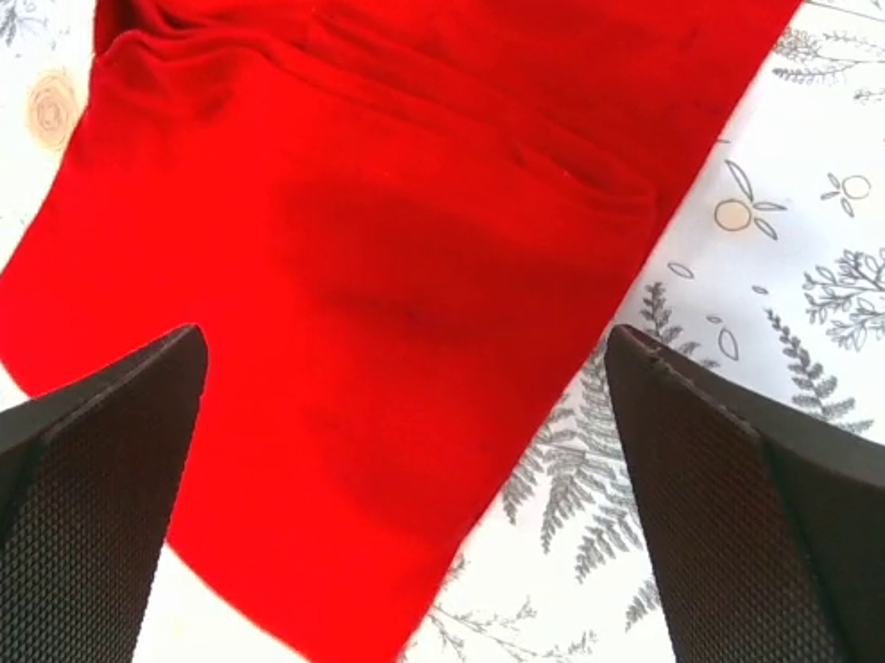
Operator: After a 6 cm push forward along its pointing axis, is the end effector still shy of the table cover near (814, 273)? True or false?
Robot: false
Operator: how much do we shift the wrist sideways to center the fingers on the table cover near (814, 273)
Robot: 9.9 cm to the right
